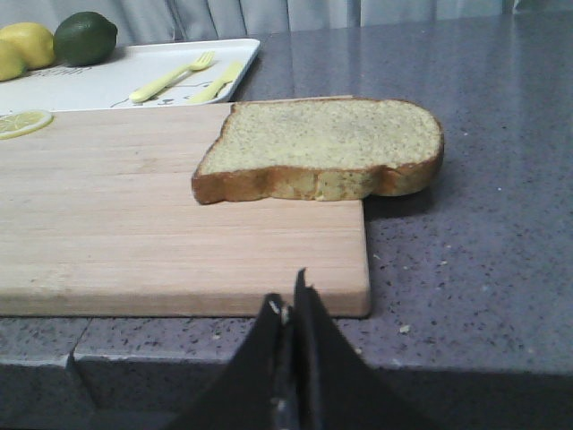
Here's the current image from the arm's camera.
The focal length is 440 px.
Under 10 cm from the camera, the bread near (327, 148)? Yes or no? no
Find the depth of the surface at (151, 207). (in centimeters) 25.3
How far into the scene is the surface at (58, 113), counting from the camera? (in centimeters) 40.8
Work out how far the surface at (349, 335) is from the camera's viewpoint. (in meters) 0.182
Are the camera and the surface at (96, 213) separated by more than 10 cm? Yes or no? yes
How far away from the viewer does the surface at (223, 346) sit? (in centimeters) 18.3
